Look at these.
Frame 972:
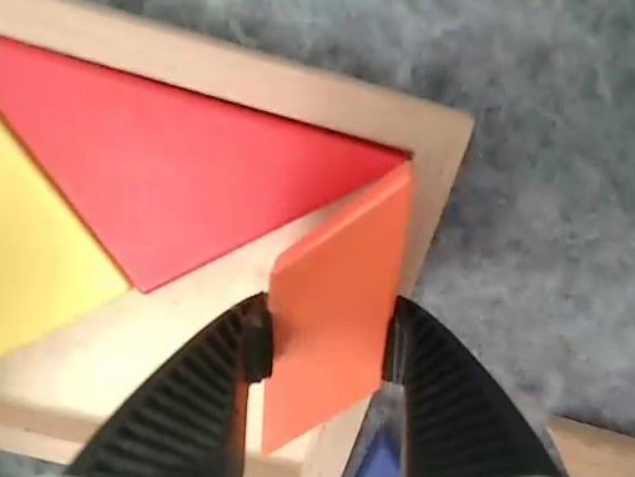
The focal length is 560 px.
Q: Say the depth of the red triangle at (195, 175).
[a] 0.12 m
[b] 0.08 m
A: a
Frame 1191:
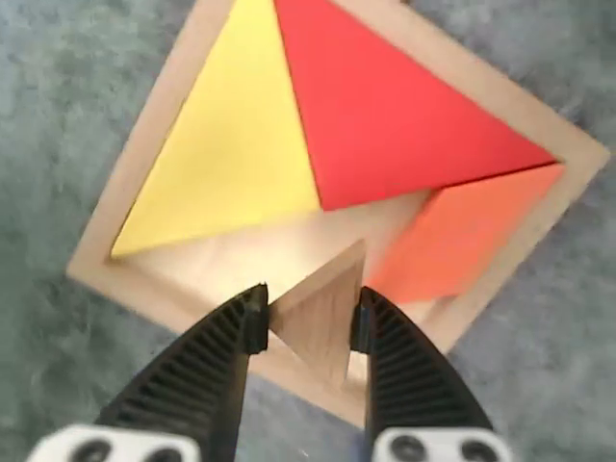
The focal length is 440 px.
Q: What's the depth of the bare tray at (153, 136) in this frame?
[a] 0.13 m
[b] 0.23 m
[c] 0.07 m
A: a
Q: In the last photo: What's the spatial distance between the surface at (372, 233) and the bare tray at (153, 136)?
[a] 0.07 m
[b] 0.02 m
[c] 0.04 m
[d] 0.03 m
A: a
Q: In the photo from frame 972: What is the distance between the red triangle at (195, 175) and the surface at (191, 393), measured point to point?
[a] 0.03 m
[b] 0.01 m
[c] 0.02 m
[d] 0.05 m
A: d
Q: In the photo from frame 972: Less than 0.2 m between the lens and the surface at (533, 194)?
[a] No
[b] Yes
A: b
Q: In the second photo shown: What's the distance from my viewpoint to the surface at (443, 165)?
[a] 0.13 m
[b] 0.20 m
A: a
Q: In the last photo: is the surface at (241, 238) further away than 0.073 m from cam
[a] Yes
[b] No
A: a
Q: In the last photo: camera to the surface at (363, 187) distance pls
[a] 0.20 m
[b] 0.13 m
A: b
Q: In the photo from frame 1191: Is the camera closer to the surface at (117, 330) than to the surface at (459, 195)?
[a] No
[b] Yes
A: a
